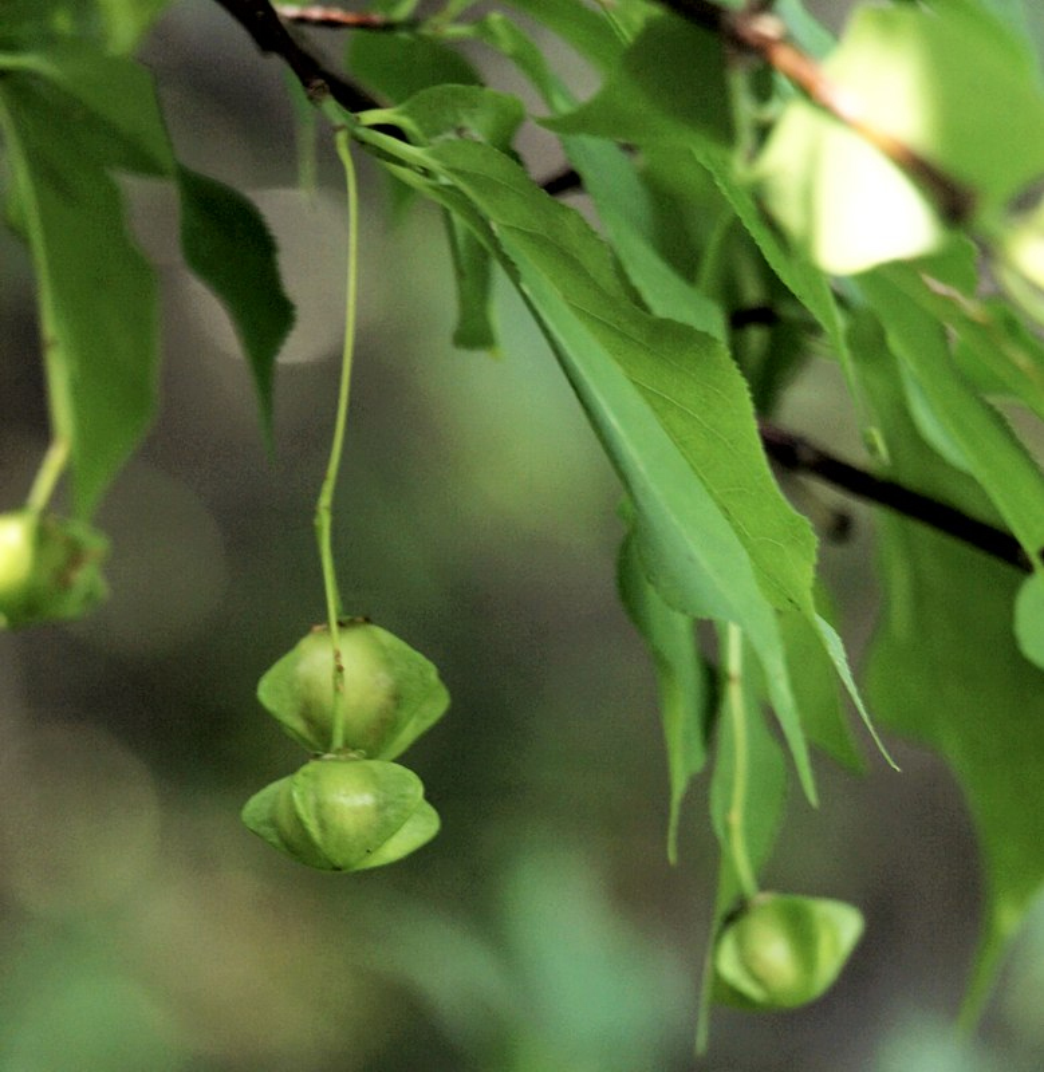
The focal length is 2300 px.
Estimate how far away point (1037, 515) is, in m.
0.16
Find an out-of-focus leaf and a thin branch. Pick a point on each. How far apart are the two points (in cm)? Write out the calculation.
Out-of-focus leaf: at (670, 681), depth ≈ 18.5 cm
Thin branch: at (891, 496), depth ≈ 21.2 cm
Gap in the image plane ≈ 2.7 cm
Depth gap = 21.2 - 18.5 = 2.7 cm
Straight-line distance = sqrt(gap in the image plane^2 + depth gap^2) = sqrt(2.7^2 + 2.7^2) = 3.8 cm
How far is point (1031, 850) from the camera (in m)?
0.22
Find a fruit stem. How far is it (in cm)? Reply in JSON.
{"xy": [337, 437], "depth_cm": 17.1}
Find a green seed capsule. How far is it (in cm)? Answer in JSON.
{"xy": [343, 814], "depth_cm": 15.9}
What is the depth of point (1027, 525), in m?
0.16
